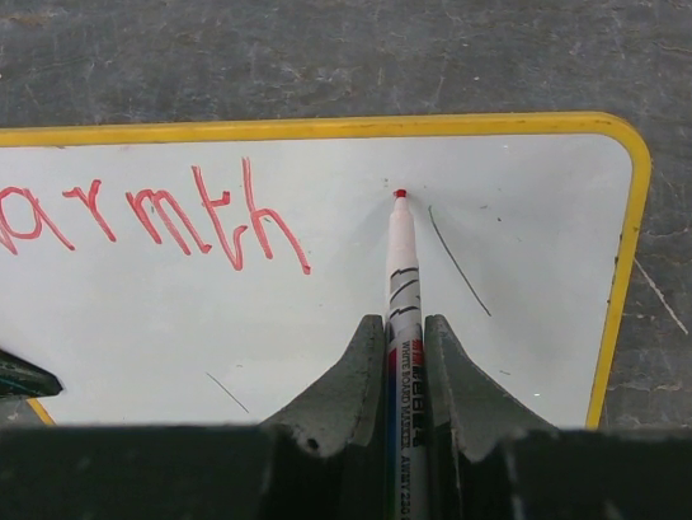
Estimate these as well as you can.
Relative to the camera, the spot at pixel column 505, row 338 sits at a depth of 221 millimeters.
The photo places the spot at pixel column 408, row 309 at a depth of 135 millimeters.
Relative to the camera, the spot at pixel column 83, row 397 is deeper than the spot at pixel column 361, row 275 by 91 millimeters.
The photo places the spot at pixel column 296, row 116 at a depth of 385 millimeters.
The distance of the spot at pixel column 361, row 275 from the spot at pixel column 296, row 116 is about 202 millimeters.
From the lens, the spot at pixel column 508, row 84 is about 351 millimeters away.
